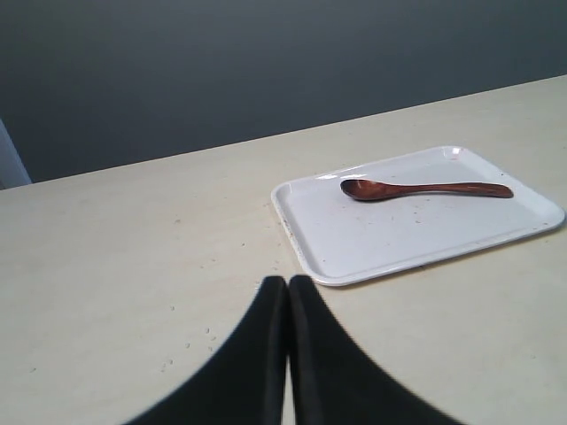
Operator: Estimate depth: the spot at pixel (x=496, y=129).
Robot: 64.0 cm
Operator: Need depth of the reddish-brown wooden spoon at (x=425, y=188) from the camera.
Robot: 51.1 cm
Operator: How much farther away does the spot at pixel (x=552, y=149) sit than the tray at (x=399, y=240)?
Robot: 13.0 cm
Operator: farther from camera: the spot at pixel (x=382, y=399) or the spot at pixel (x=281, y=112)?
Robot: the spot at pixel (x=281, y=112)
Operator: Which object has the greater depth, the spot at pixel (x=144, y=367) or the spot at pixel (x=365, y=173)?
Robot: the spot at pixel (x=365, y=173)
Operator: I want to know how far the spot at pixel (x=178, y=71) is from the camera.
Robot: 84.8 cm
